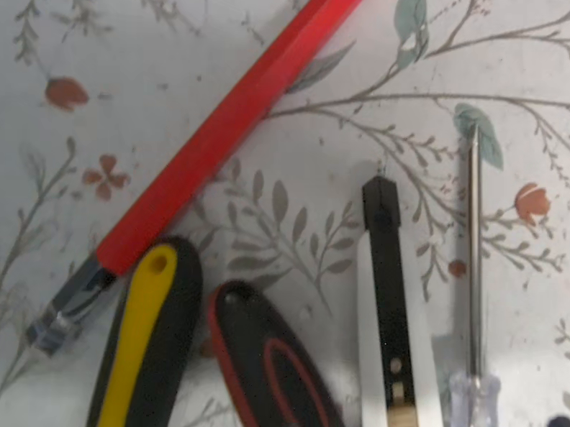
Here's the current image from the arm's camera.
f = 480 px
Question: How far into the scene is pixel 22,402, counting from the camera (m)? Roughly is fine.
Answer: 0.17

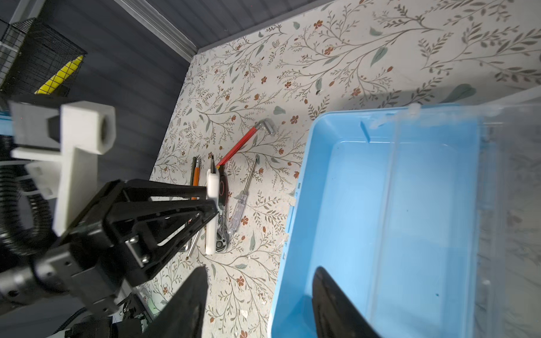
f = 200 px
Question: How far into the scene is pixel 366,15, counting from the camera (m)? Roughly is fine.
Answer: 0.34

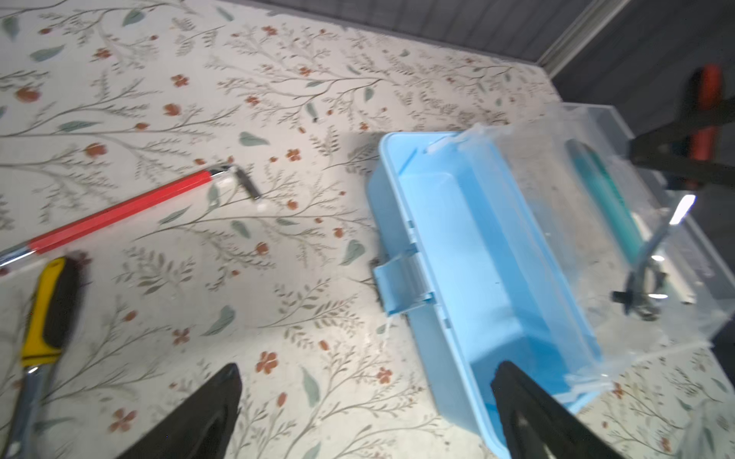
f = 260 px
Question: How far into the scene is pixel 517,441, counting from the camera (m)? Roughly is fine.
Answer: 0.08

